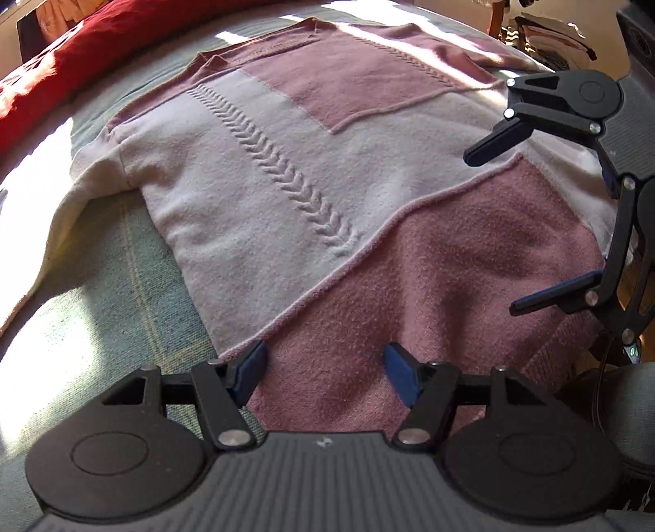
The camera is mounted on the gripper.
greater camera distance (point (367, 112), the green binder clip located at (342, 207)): No green binder clip visible.
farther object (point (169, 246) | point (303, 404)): point (169, 246)
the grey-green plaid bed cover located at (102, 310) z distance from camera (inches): 6.7
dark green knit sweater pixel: Dark green knit sweater not found.
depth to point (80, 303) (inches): 6.8
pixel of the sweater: (286, 172)
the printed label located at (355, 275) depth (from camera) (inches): Not found.
